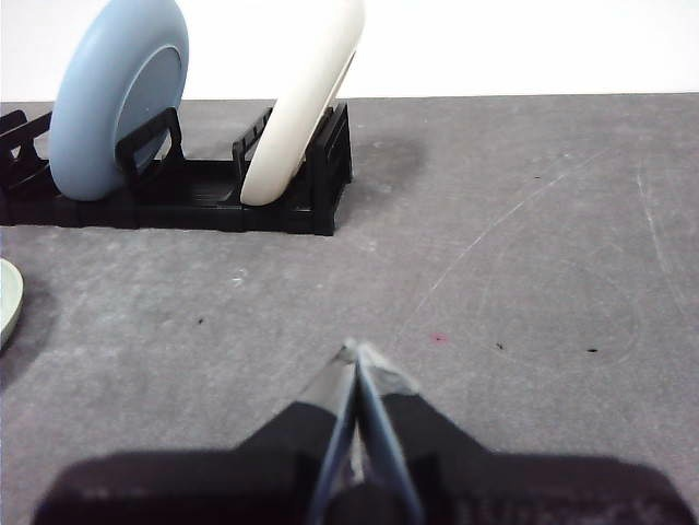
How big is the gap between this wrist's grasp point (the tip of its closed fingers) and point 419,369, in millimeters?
162

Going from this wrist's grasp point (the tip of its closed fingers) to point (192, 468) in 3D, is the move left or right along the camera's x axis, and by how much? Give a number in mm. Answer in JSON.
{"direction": "left", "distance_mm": 18}

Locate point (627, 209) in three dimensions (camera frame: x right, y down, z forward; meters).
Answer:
(0.231, -0.044, 0.424)

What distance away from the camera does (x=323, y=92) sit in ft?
1.112

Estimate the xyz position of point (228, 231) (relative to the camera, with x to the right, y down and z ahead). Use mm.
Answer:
(-114, -26, 433)

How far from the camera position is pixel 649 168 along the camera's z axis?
48.5 centimetres

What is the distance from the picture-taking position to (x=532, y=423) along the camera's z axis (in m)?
0.252

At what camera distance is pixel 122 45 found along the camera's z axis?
360 mm

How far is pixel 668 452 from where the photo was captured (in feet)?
0.770

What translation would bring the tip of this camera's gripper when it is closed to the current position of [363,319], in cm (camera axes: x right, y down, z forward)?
(0.3, 1.3, 19.3)

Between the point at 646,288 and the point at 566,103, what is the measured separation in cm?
41.5

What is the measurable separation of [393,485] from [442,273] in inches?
11.30

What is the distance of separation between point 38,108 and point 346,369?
90.0 centimetres

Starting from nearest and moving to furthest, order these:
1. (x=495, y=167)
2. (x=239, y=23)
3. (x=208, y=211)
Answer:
1. (x=208, y=211)
2. (x=495, y=167)
3. (x=239, y=23)

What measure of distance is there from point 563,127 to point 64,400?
0.570 m

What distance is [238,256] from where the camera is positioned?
399mm

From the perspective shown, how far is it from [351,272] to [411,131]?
305 millimetres

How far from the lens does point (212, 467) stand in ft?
0.180

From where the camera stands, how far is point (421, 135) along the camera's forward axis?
602 mm

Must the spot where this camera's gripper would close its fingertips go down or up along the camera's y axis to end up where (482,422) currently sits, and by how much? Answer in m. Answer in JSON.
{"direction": "down", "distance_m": 0.057}

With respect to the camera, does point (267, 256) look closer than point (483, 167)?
Yes

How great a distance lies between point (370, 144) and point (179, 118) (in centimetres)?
30.5

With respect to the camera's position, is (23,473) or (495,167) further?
(495,167)

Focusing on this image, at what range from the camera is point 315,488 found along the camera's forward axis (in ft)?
0.237

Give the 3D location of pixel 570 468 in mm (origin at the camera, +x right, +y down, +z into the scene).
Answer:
(24, 23, 56)

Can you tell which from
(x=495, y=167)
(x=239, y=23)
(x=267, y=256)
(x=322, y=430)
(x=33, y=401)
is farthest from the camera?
(x=239, y=23)
